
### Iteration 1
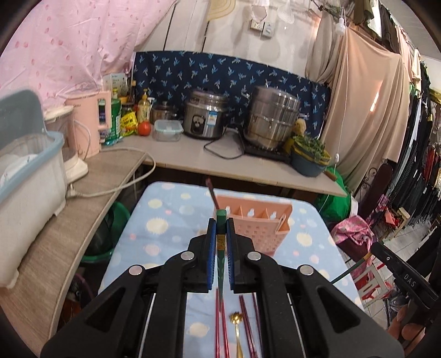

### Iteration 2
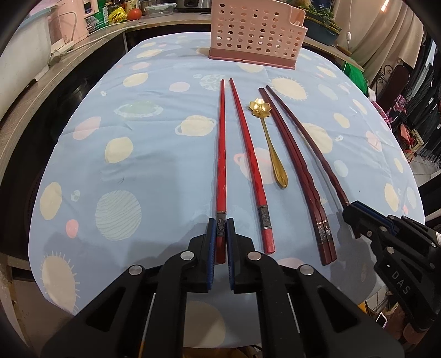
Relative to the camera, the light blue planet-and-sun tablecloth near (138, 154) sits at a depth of 15.5 centimetres.
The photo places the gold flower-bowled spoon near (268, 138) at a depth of 17.9 centimetres.
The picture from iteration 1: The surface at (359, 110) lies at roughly 89.1 centimetres from the camera.

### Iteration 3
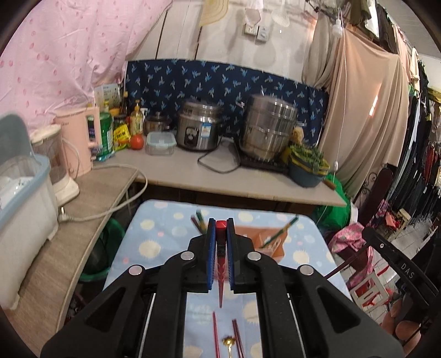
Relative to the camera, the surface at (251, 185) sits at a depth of 73.3 centimetres.

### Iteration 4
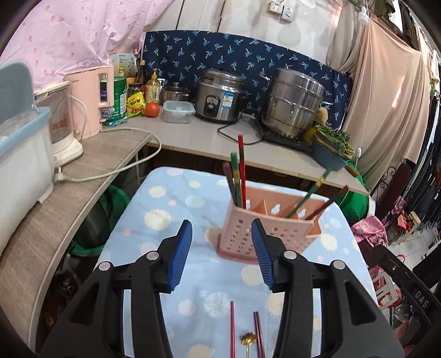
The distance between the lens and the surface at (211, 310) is 22.5 centimetres.
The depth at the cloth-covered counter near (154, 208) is 38.2 centimetres.
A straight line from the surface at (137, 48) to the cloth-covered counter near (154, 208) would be 109.3 centimetres long.
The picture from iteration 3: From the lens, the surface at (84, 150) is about 47.9 centimetres away.
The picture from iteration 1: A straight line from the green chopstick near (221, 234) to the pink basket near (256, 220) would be 22.5 centimetres long.

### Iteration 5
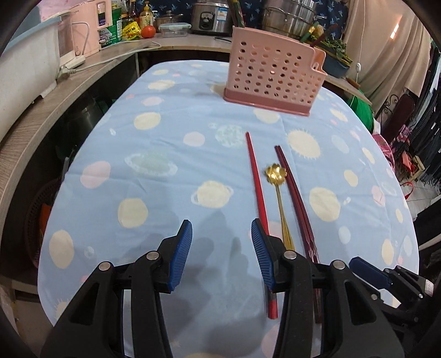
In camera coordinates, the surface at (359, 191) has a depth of 21.3 centimetres.
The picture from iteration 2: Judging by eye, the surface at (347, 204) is 13.8 centimetres from the camera.
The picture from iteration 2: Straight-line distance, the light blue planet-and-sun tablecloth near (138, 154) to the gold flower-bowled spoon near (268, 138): 14.0 centimetres.

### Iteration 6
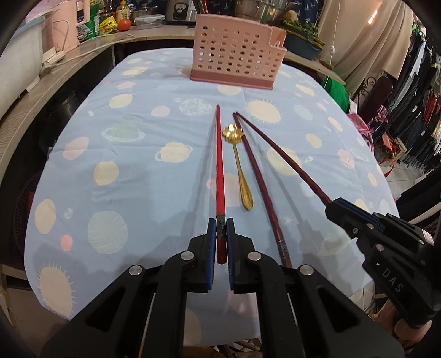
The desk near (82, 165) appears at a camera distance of 16.6 centimetres.
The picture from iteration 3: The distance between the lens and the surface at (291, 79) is 105.2 centimetres.
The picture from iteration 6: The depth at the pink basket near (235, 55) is 26.2 centimetres.
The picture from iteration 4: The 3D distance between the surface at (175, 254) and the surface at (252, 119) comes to 109.9 centimetres.
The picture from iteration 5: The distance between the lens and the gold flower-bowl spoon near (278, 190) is 19.7 centimetres.
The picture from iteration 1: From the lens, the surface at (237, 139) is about 106.4 centimetres away.
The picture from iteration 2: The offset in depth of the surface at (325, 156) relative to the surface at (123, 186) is 3.8 centimetres.
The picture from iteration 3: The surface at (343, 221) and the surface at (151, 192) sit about 117.4 centimetres from each other.
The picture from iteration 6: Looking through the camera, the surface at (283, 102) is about 31.1 centimetres away.
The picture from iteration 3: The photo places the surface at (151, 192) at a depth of 69.0 centimetres.
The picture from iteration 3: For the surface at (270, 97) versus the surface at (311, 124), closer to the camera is the surface at (270, 97).
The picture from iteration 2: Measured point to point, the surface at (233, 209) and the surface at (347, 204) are 12.0 centimetres apart.
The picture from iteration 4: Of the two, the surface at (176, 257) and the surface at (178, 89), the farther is the surface at (178, 89).
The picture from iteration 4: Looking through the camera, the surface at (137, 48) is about 77.8 centimetres away.
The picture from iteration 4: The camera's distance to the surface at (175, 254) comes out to 8.1 centimetres.
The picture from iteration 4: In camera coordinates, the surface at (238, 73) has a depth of 90.9 centimetres.
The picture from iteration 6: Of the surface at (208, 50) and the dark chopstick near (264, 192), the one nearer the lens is the dark chopstick near (264, 192).
